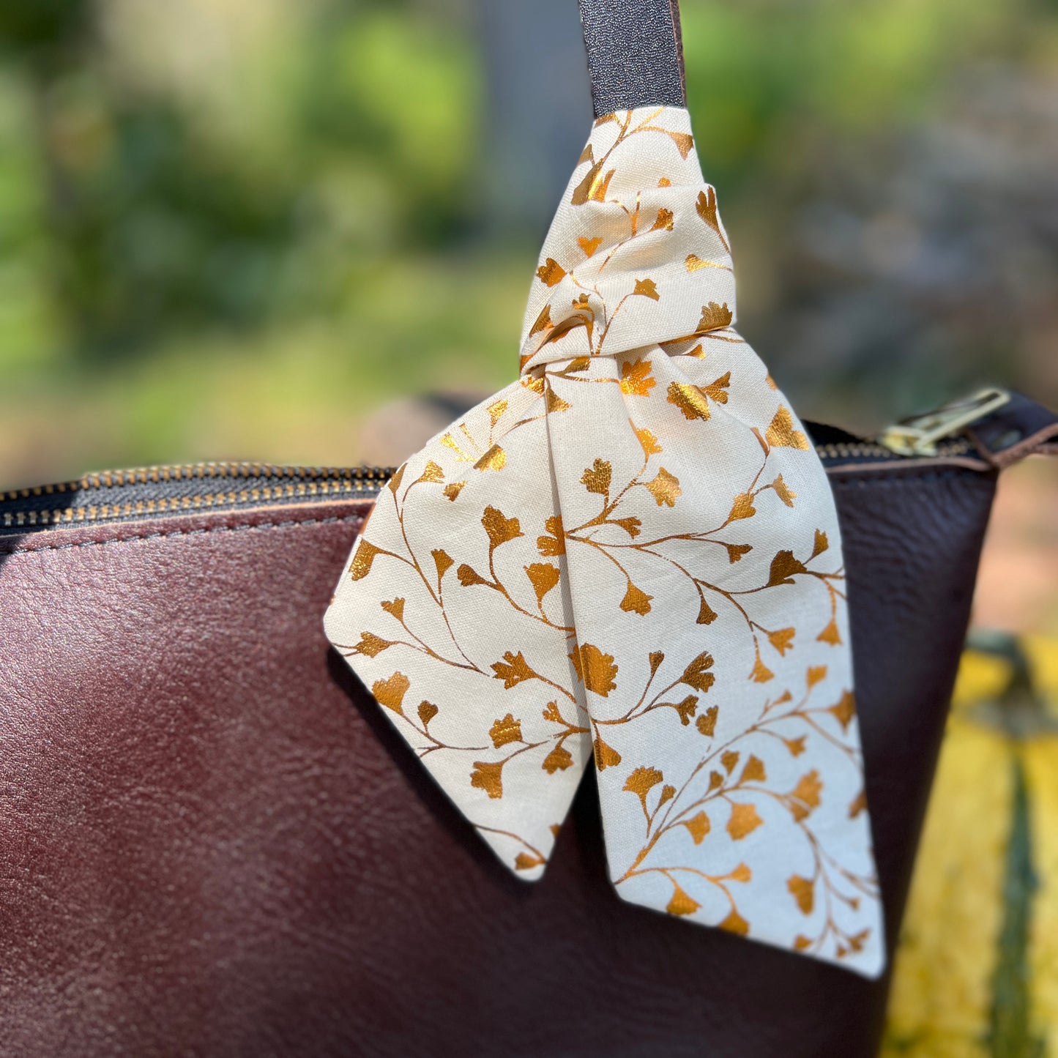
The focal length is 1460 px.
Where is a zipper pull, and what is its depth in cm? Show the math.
Location: (941, 423)
Edge pixels: (887, 447), (1010, 394)
Size in the image = √((1010 − 887)² + (447 − 394)²) = 134 px
True size ≈ 2.9 cm
Depth = focal length × true size ÷ size in the image = 1460 × 2.9 ÷ 134 = 31.6 cm
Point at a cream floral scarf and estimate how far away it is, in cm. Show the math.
Location: (630, 583)
Edge pixels: (599, 120), (694, 919)
Size in the image = √((694 − 599)² + (919 − 120)²) = 805 px
True size ≈ 14.9 cm
Depth = focal length × true size ÷ size in the image = 1460 × 14.9 ÷ 805 = 27.0 cm
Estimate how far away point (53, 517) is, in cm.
27.4
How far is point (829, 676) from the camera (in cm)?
29.0
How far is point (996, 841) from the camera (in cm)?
36.0
